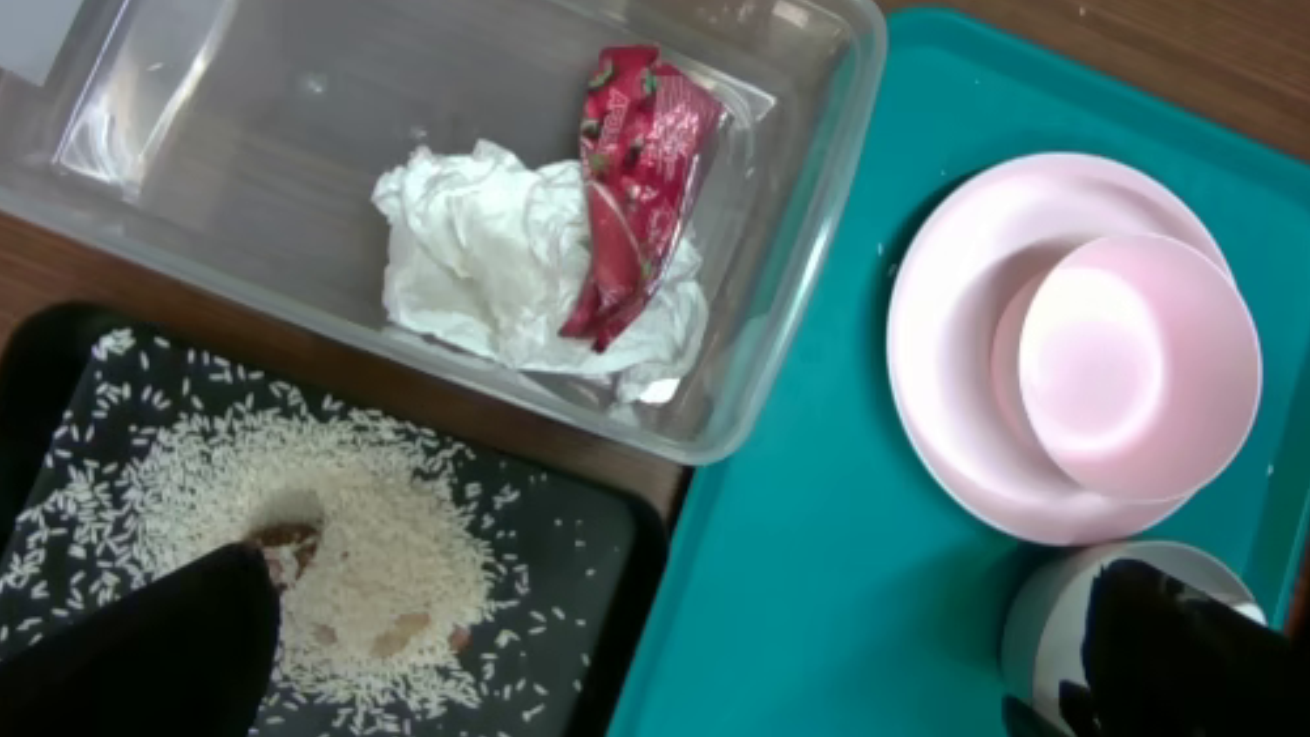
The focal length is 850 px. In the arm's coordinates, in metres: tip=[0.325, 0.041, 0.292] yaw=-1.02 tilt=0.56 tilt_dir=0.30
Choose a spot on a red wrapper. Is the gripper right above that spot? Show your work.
Red wrapper: at (649, 111)
Spot straight below the gripper: (584, 432)
Gap right in the picture ≈ 0.026 m
Gap up in the picture ≈ 0.132 m
Picture right, in the arm's axes = (cos(yaw), sin(yaw)) = (cos(-1.02), sin(-1.02)) = (0.523, -0.852)
Picture up, in the arm's axes = (-sin(yaw), cos(yaw)) = (0.852, 0.523)
Move = gap right * picture right + gap up * picture up = 0.026 * (0.523, -0.852) + 0.132 * (0.852, 0.523) = (0.126, 0.047) m
New position = tip + move = (0.325, 0.041) + (0.126, 0.047) = (0.451, 0.088) m
Distance to move = sqrt(0.126^2 + 0.047^2) = 0.134 m
Lined up (within 0.02 m)? 0.134 >= 0.02, so no
